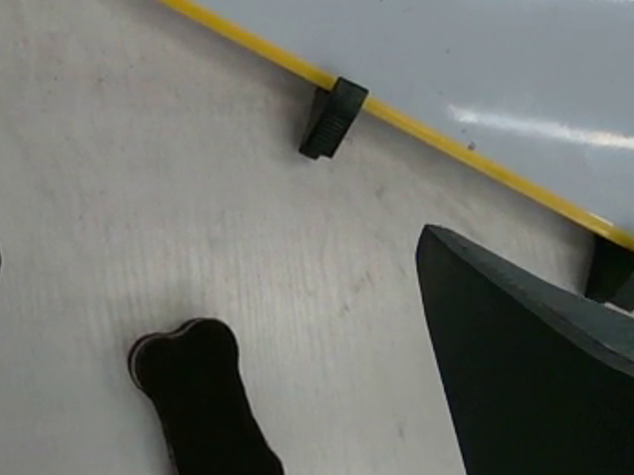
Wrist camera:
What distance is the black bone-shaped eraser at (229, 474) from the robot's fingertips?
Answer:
5.5 in
